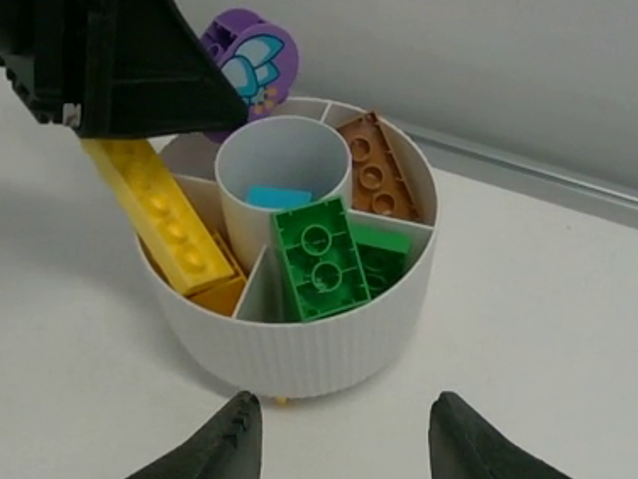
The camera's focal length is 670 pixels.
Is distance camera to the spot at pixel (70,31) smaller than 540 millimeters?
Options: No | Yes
Yes
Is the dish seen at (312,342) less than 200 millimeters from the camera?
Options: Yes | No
No
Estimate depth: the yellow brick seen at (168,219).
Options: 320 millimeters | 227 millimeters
320 millimeters
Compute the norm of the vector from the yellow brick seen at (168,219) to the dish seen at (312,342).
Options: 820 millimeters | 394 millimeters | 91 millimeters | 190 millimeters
91 millimeters
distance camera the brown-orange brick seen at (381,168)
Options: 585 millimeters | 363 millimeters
363 millimeters
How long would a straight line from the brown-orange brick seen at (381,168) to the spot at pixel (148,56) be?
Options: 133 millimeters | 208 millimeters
133 millimeters
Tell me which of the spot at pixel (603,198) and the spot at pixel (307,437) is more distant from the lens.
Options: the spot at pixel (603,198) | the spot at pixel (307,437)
the spot at pixel (603,198)
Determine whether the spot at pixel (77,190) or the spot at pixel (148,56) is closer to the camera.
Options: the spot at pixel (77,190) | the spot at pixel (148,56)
the spot at pixel (148,56)
